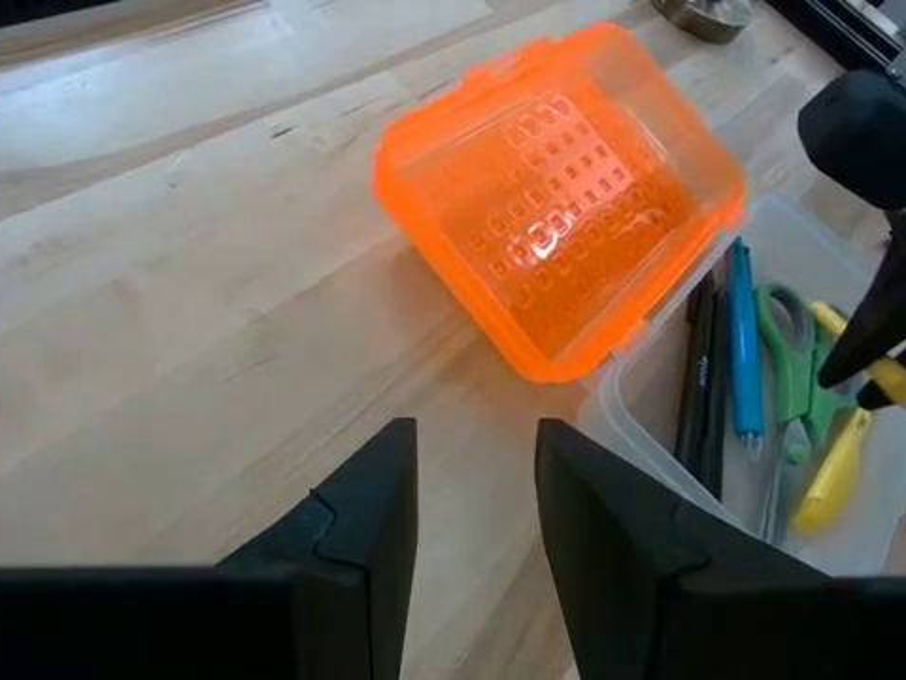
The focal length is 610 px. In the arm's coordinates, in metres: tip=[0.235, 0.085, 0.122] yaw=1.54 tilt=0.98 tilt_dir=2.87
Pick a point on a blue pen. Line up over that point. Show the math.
Blue pen: pixel (744, 340)
Going straight down, the gripper lands at: (335, 600)
Gap right in the image: about 0.199 m
Gap up in the image: about 0.134 m
Image right, in the arm's axes = (cos(yaw), sin(yaw)) = (cos(1.54), sin(1.54)) = (0.031, 1.000)
Image up, in the arm's axes = (-sin(yaw), cos(yaw)) = (-1.000, 0.031)
Move = gap right * image right + gap up * image up = 0.199 * (0.031, 1.000) + 0.134 * (-1.000, 0.031) = (-0.128, 0.203) m
New position = tip + move = (0.235, 0.085) + (-0.128, 0.203) = (0.107, 0.288) m
Distance to move = sqrt((-0.128)^2 + 0.203^2) = 0.240 m
Lined up before moving (within 0.02 m)? 0.240 >= 0.02, so no
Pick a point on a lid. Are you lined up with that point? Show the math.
Lid: pixel (557, 189)
Going straight down, the gripper lands at: (335, 600)
Gap right in the image: about 0.102 m
Gap up in the image: about 0.217 m
Image right, in the arm's axes = (cos(yaw), sin(yaw)) = (cos(1.54), sin(1.54)) = (0.031, 1.000)
Image up, in the arm's axes = (-sin(yaw), cos(yaw)) = (-1.000, 0.031)
Move = gap right * image right + gap up * image up = 0.102 * (0.031, 1.000) + 0.217 * (-1.000, 0.031) = (-0.214, 0.109) m
New position = tip + move = (0.235, 0.085) + (-0.214, 0.109) = (0.021, 0.194) m
Distance to move = sqrt((-0.214)^2 + 0.109^2) = 0.240 m
Lined up (within 0.02 m)? 0.240 >= 0.02, so no
